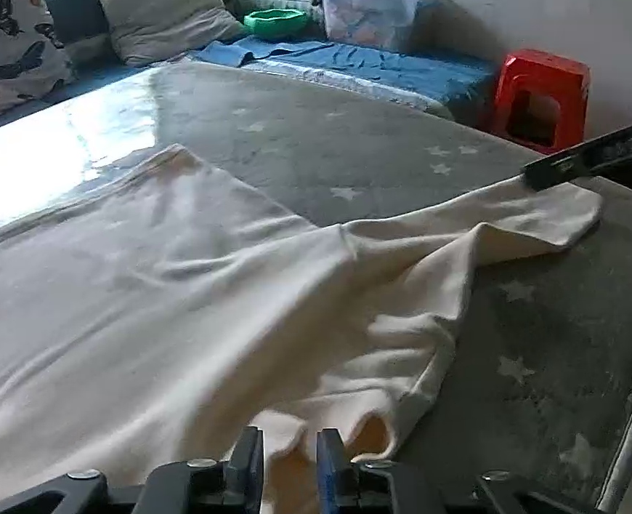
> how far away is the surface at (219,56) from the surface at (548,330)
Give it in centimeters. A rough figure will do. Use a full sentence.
The distance separating the surface at (548,330) and the surface at (219,56) is roughly 194 cm.
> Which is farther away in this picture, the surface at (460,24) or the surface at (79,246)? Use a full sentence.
Checking the surface at (460,24) against the surface at (79,246), the farther from the camera turns out to be the surface at (460,24).
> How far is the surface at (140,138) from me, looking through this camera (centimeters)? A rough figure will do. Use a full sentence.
The surface at (140,138) appears at a camera distance of 51 cm.
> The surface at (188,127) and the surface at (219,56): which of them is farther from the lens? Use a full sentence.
Of the surface at (188,127) and the surface at (219,56), the one sitting further away is the surface at (219,56).
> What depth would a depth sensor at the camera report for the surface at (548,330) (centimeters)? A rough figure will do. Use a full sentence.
The distance between the lens and the surface at (548,330) is 29 cm.
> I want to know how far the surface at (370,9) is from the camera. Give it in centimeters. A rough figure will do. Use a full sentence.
Seen from the camera, the surface at (370,9) lies at a depth of 199 cm.
